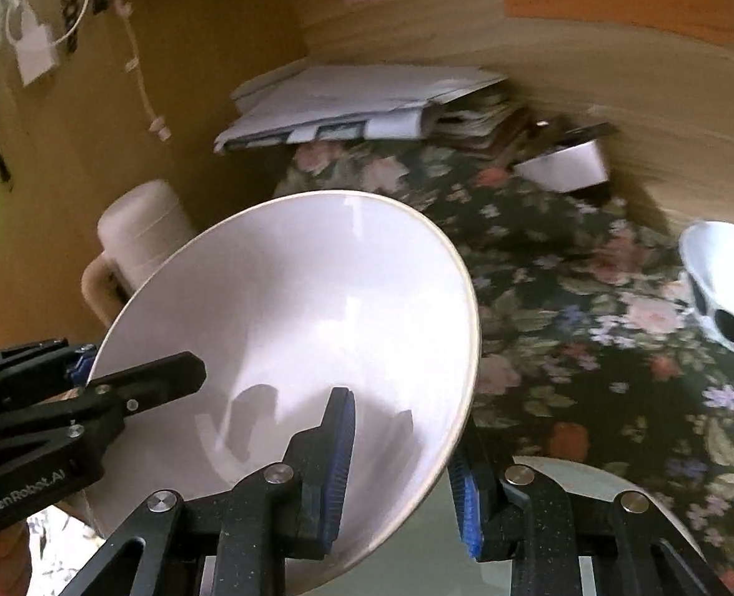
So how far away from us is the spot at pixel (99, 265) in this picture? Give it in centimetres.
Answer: 26.9
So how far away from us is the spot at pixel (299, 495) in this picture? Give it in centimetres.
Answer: 7.0
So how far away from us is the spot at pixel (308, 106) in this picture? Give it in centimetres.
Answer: 29.8
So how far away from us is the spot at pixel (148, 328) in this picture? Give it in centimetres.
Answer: 15.1
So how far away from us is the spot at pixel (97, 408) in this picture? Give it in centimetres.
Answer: 10.5
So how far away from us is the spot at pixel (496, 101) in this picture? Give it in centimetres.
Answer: 28.9
